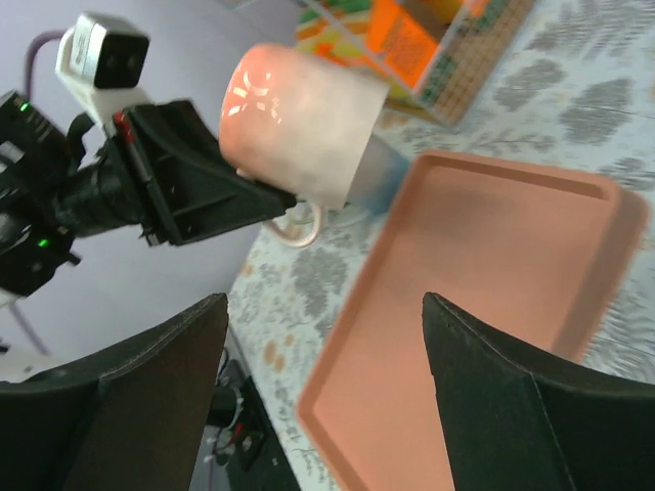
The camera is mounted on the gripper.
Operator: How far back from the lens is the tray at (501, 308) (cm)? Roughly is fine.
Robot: 34
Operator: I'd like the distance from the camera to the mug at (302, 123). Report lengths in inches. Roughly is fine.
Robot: 9
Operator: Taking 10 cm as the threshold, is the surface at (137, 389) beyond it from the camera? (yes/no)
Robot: No.
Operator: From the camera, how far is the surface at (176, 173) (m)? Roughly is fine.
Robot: 0.28
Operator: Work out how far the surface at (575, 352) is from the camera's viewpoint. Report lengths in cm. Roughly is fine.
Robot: 28
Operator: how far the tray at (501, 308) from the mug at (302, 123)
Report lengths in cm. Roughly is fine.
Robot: 23
